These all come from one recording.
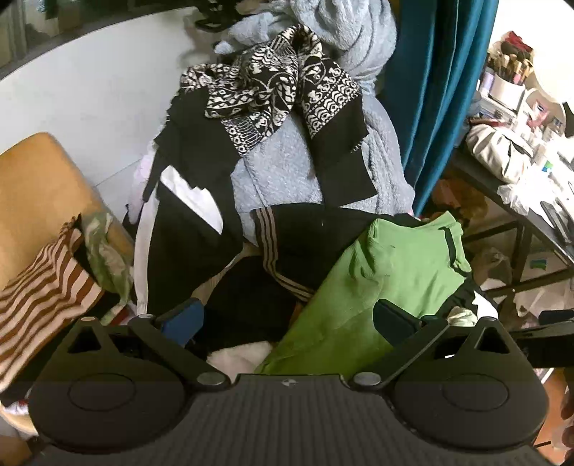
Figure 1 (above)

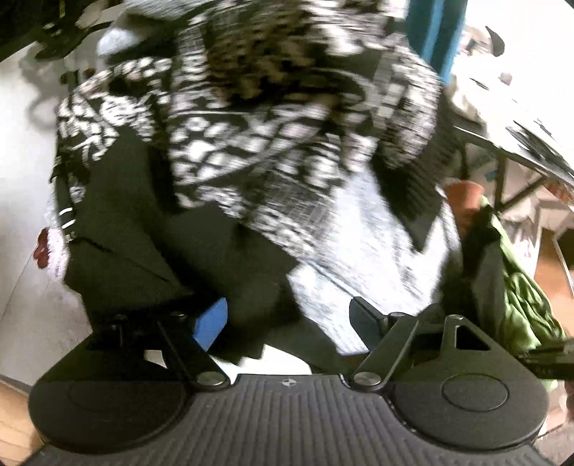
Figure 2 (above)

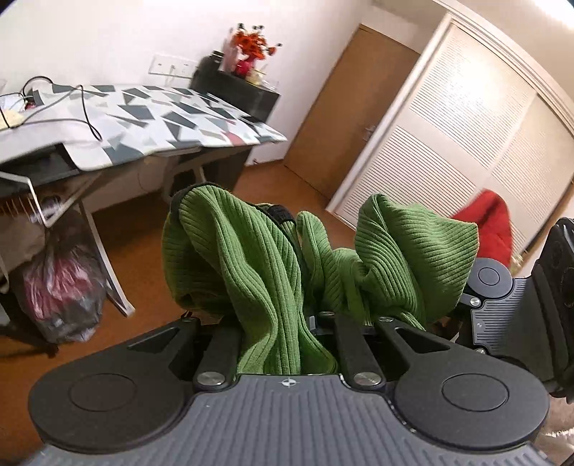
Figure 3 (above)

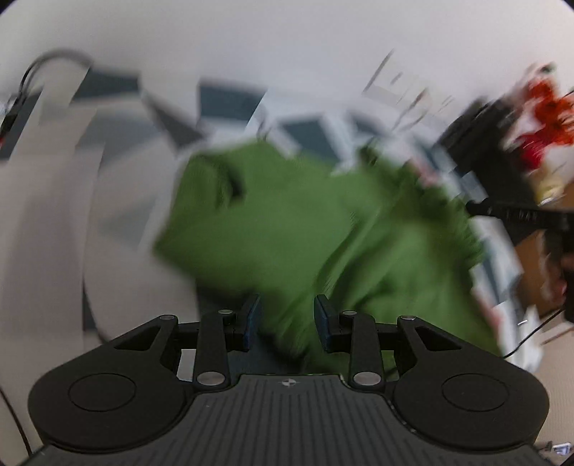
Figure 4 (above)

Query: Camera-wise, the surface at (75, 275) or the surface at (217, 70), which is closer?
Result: the surface at (75, 275)
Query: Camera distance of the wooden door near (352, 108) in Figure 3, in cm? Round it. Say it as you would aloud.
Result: two hundred forty-seven centimetres
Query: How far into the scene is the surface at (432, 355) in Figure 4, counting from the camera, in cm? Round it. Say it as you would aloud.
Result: six centimetres
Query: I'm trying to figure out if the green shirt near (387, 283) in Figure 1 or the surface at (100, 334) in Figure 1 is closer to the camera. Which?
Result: the surface at (100, 334) in Figure 1
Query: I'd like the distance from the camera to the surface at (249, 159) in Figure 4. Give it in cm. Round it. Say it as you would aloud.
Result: twenty-six centimetres
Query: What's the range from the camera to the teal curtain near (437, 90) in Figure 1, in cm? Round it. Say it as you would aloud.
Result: thirty-eight centimetres
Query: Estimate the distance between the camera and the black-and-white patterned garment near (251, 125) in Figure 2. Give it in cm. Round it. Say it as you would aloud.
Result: twelve centimetres
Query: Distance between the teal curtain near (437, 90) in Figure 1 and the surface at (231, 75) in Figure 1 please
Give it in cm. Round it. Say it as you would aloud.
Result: thirty-six centimetres
